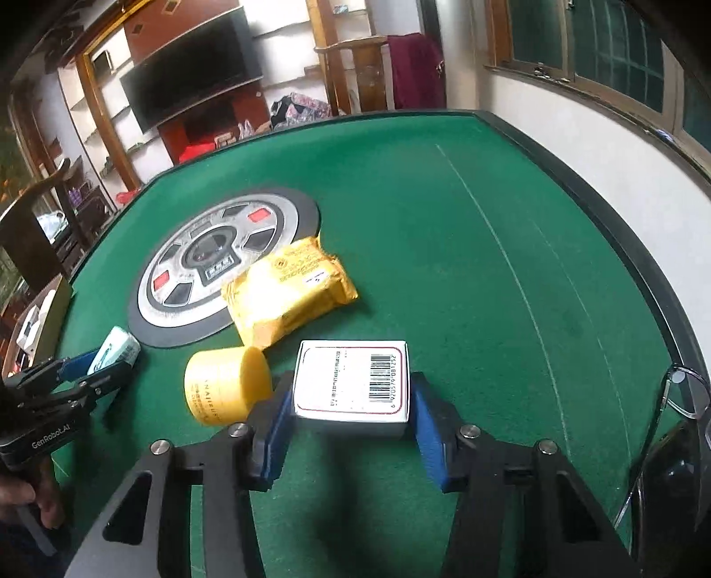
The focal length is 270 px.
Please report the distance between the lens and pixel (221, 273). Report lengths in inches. The depth is 9.0 in.
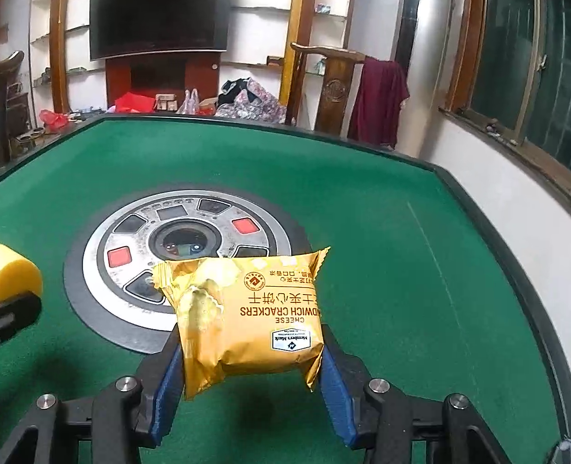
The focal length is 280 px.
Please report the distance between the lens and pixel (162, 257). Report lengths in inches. The depth is 9.0 in.
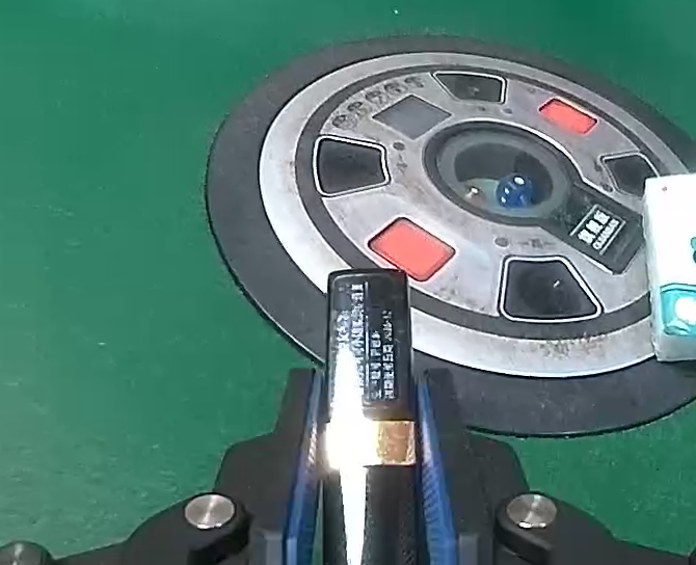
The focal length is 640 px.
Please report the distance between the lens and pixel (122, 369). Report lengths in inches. The depth is 7.1 in.
